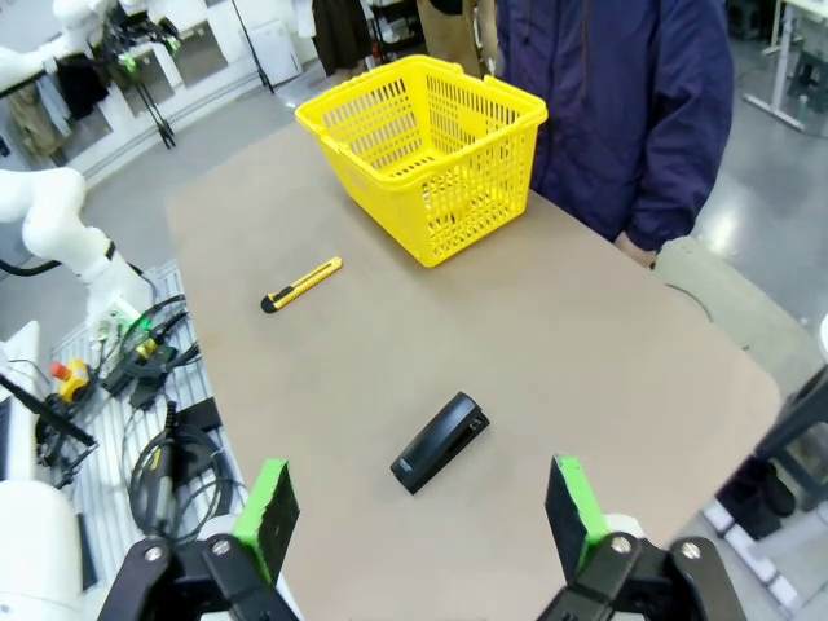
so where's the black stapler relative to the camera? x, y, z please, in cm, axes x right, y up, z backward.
(4.5, -10.6, -47.4)
